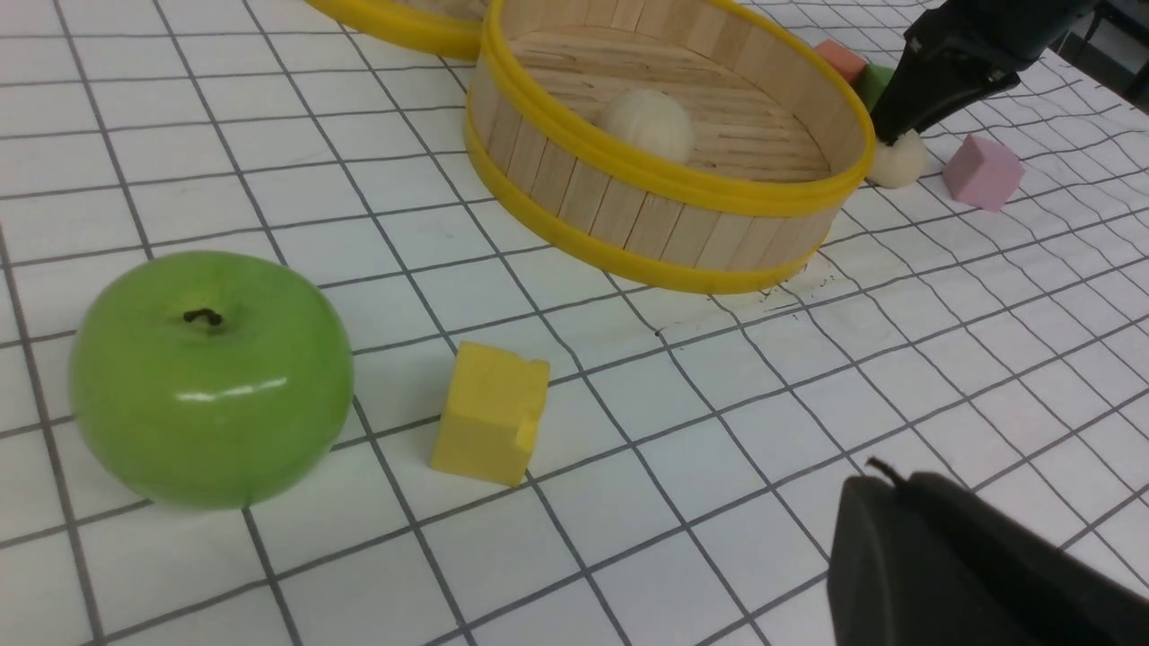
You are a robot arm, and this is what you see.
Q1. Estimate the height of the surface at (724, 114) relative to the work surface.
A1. approx. 33 mm

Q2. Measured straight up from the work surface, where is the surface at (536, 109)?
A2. approx. 59 mm

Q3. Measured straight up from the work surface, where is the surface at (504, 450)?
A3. approx. 21 mm

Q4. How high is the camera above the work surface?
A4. approx. 256 mm

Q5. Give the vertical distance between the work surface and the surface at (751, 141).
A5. approx. 34 mm

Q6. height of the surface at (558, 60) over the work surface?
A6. approx. 34 mm

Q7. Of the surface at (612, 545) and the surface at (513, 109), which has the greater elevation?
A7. the surface at (513, 109)

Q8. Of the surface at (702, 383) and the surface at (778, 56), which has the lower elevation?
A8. the surface at (702, 383)

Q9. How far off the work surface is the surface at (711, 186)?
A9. approx. 64 mm

